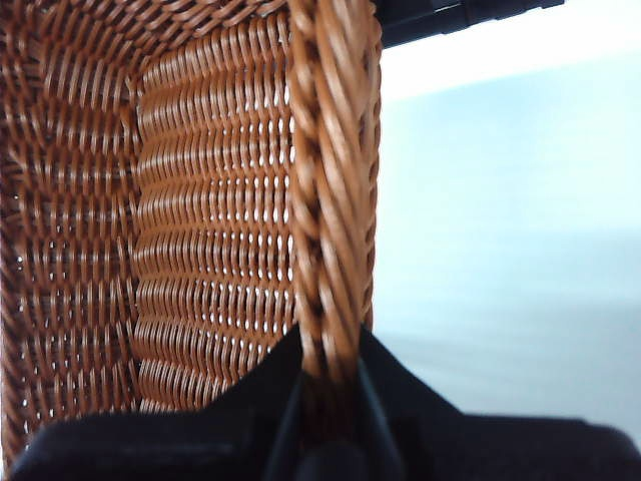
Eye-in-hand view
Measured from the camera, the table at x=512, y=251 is 29 centimeters away.
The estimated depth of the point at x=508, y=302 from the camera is 28 centimeters.
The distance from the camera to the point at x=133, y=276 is 24 centimeters.
